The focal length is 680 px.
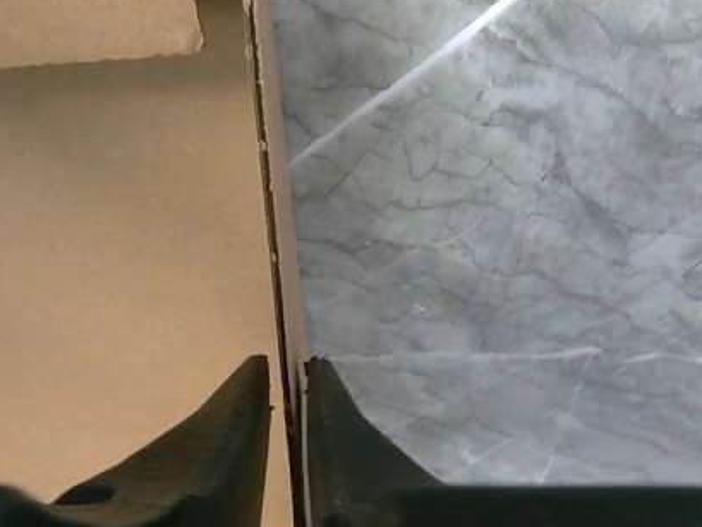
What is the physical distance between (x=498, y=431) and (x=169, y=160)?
0.367 feet

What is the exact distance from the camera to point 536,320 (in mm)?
172

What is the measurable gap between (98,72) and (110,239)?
0.040m

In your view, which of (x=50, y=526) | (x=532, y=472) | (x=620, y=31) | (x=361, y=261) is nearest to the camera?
(x=50, y=526)

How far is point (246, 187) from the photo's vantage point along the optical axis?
0.523 feet

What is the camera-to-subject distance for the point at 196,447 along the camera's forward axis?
9.2 cm

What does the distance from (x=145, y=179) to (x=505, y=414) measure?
0.366ft

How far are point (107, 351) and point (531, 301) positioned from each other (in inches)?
4.36

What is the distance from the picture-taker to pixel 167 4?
94 millimetres

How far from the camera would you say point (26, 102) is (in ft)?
0.501

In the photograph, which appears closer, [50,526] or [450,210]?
[50,526]

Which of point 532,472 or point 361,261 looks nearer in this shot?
point 361,261

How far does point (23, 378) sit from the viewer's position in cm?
18.0

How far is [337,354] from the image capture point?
177 mm

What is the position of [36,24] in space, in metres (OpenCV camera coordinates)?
(-0.045, -0.034, 0.095)

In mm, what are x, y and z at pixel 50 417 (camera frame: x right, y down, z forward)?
(-85, 44, 184)

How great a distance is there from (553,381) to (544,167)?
57 mm

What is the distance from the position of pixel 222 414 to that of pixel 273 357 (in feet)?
0.217

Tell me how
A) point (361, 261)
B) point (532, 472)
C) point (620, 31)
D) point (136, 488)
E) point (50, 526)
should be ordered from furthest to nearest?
point (532, 472)
point (361, 261)
point (620, 31)
point (136, 488)
point (50, 526)

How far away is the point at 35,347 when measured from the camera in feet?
0.578

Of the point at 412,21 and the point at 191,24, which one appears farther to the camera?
the point at 412,21

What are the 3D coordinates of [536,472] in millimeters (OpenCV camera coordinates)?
(52, 59, 189)

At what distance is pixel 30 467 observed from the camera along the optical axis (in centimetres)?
19.1
